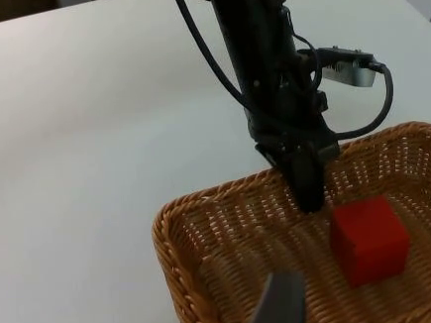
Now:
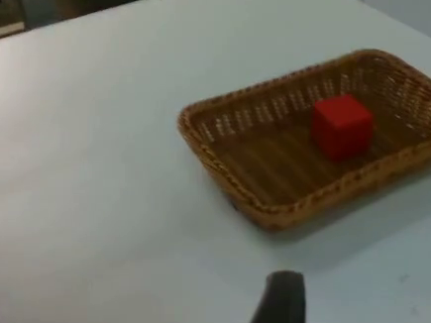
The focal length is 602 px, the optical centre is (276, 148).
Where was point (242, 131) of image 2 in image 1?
[243, 228]
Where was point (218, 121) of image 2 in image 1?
[211, 218]
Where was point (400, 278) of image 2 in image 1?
out of view
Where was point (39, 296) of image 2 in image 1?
out of view
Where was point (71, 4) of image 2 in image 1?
out of view
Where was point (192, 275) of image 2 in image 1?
out of view
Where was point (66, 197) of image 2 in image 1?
[17, 290]
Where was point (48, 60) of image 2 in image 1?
[39, 67]
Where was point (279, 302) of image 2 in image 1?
on the gripper
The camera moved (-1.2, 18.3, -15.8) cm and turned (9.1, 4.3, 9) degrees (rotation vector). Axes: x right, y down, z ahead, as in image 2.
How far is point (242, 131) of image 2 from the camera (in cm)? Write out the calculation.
Same point in image 1: (243, 228)
Lens distortion: small
Without the rotation = (243, 228) rotated by (-9.1, -4.3, -9) degrees = (217, 337)
Disparity in y = 337 - 131 = 206 px
Pixels from centre = 337 - 148 = 189 px
Depth = (focal length * move down - pixels from centre * move ahead) / disparity = (602 * 18.3 - 189 * (-15.8)) / 206 = (11016.6 - (-2986.2)) / 206 = 14002.8 / 206 = 68.0 cm
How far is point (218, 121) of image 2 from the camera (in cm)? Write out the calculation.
Same point in image 1: (211, 218)
Lens distortion: small
Without the rotation = (211, 218) rotated by (-9.1, -4.3, -9) degrees = (182, 332)
Disparity in y = 332 - 121 = 211 px
Pixels from centre = 332 - 148 = 184 px
Depth = (focal length * move down - pixels from centre * move ahead) / disparity = (602 * 18.3 - 184 * (-15.8)) / 211 = (11016.6 - (-2907.2)) / 211 = 13923.8 / 211 = 66.0 cm
